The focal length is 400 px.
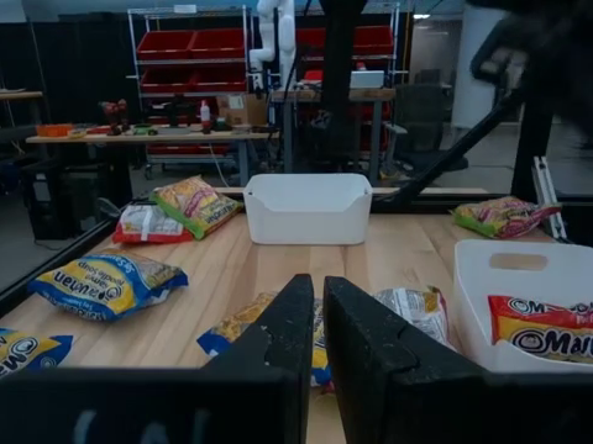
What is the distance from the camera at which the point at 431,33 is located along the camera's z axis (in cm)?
449.7

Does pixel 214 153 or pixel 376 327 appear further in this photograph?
pixel 214 153

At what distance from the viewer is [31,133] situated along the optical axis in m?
3.51

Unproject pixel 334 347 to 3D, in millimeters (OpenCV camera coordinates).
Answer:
(9, 29, 92)

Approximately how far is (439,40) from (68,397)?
5173mm

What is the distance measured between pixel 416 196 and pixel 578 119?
1.406 feet

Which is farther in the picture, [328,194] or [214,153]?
[214,153]

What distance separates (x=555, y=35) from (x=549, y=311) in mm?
235

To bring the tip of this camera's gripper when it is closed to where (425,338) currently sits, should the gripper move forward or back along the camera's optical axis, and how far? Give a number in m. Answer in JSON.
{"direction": "back", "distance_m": 0.040}

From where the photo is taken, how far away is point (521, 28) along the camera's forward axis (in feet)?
1.11

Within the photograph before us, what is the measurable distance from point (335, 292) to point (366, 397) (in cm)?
2.6

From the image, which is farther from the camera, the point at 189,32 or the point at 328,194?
the point at 189,32

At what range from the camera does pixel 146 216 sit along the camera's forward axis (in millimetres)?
649

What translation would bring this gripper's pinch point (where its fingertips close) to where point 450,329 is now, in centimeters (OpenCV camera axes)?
(14.9, 9.0, 29.9)

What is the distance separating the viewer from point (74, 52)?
13.503ft

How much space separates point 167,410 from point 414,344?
0.148 ft

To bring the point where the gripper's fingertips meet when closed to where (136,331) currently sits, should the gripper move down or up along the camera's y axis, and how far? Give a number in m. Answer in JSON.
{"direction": "down", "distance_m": 0.096}

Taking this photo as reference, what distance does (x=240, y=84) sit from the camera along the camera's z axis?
15.404 feet

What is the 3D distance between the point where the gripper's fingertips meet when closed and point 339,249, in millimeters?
506

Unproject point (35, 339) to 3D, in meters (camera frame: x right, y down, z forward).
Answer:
(-0.238, 0.108, 0.355)

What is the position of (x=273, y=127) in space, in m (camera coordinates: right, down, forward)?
(-0.174, -0.709, 3.010)

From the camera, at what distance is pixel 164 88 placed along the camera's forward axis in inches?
182.55

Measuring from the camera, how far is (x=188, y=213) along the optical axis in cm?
63.6

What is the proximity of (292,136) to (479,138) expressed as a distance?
217.5 centimetres

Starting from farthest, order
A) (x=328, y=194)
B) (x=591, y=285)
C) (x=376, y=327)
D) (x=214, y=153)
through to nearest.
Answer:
(x=214, y=153) → (x=328, y=194) → (x=591, y=285) → (x=376, y=327)

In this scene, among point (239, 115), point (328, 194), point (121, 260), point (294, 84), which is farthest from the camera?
point (239, 115)

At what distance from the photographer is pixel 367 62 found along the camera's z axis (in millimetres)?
4515
